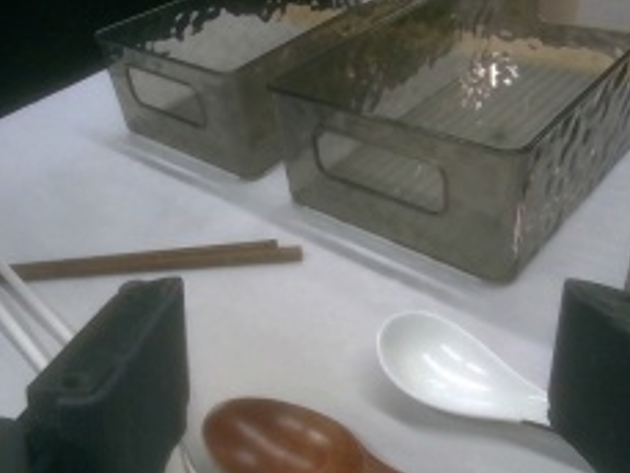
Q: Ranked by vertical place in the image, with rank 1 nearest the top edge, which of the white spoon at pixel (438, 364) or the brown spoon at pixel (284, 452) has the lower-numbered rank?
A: the white spoon
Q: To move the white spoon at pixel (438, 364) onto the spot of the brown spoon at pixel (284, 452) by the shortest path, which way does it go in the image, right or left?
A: left
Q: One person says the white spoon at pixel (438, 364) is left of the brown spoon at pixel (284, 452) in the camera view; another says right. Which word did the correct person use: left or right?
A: right
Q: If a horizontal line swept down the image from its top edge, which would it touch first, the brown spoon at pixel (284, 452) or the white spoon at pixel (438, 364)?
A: the white spoon
